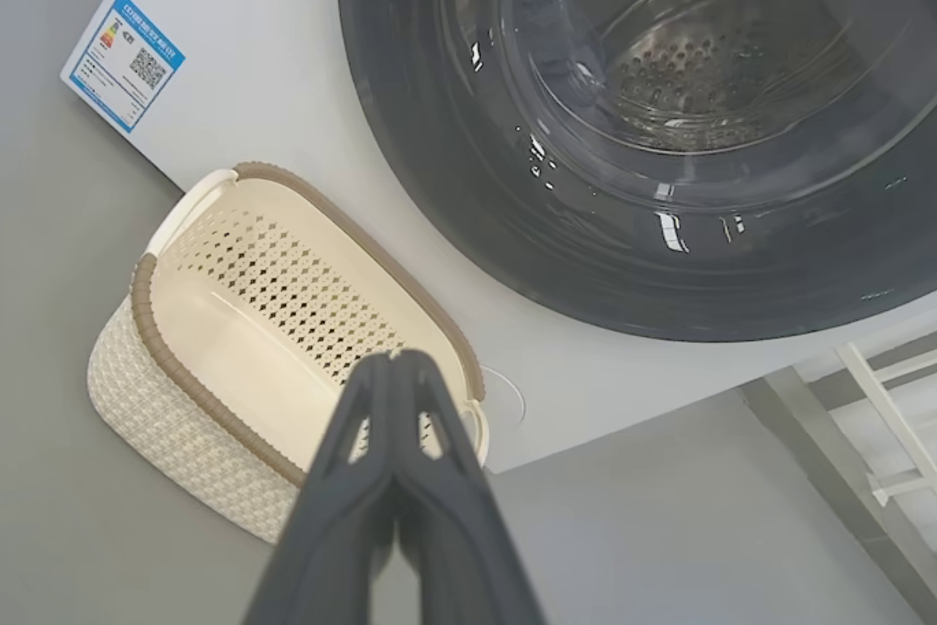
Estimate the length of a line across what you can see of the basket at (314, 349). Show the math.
Physical size ≈ 23.7 cm
Endpoints: (188, 492), (393, 261)
Size in pixels = √((393 − 188)² + (492 − 261)²) = 309 px
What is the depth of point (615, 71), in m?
0.47
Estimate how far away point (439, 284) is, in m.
0.58
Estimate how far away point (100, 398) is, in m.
0.45
